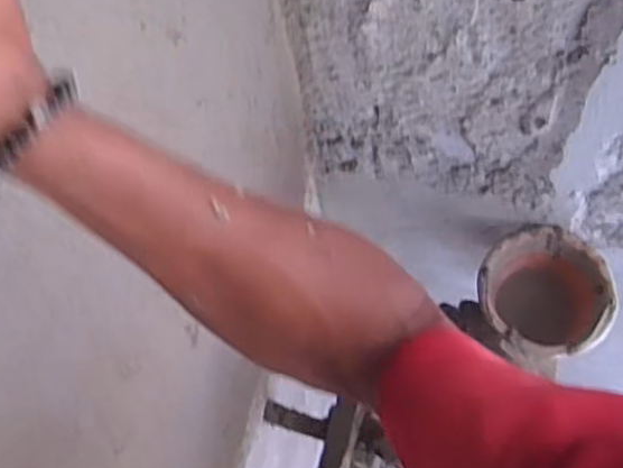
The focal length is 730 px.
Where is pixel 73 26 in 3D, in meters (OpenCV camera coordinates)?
(-0.169, -0.149, 0.549)

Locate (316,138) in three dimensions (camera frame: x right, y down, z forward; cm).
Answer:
(1.4, -17.9, 138.7)

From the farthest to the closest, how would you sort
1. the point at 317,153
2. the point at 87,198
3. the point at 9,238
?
the point at 317,153 → the point at 9,238 → the point at 87,198

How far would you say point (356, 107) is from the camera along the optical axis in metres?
1.241

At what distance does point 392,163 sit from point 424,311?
1005 mm

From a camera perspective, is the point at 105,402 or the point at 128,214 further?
the point at 105,402

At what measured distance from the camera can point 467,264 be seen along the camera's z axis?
161.9 centimetres

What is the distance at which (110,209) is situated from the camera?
0.332 m

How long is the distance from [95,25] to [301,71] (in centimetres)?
63.4

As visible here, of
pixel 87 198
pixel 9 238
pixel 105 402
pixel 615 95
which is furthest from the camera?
pixel 615 95

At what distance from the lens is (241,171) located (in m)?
1.021

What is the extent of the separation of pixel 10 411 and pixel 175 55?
36.0 cm

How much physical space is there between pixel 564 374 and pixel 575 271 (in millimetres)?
988

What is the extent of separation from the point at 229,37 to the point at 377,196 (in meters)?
0.673

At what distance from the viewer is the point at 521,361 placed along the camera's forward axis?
4.480 ft

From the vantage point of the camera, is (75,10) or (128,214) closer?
(128,214)

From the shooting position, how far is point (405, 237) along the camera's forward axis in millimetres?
1588

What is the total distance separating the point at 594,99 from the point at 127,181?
86.0 centimetres

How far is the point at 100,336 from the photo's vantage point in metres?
0.703

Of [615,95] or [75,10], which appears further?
[615,95]

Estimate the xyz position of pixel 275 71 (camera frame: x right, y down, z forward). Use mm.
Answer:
(-50, -238, 1089)

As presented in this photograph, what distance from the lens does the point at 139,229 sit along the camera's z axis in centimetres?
34.1

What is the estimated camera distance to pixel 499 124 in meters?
1.170
